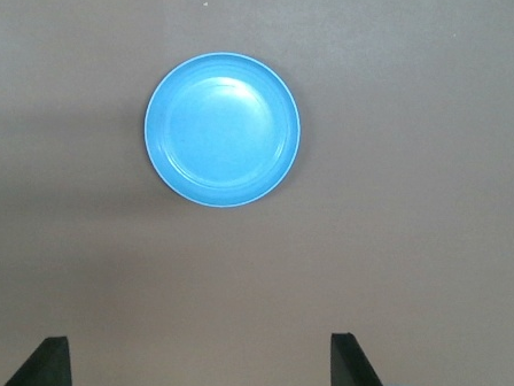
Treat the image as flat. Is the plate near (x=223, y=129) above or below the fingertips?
above
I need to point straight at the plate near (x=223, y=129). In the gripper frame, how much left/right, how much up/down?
right 0.6 centimetres and up 7.7 centimetres
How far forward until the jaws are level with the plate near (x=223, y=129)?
about 42.4 centimetres
